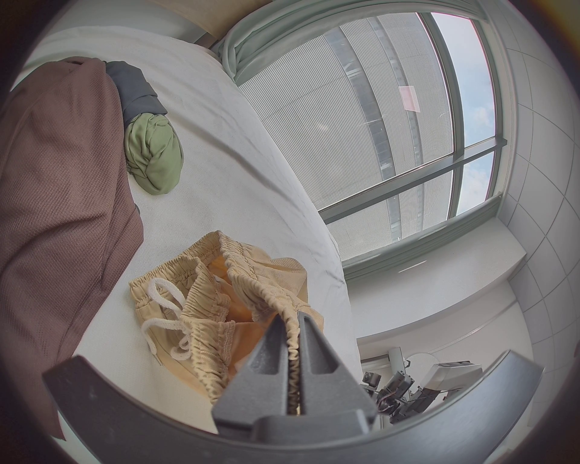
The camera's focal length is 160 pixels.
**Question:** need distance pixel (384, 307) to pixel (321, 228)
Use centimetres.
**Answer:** 142 centimetres

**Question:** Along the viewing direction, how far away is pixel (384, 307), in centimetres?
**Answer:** 166 centimetres

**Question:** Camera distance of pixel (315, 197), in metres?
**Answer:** 1.45 metres

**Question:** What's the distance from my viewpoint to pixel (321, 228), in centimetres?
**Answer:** 121 centimetres

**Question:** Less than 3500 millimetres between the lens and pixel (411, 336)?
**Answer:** yes

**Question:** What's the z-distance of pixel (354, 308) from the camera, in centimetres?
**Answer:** 184 centimetres

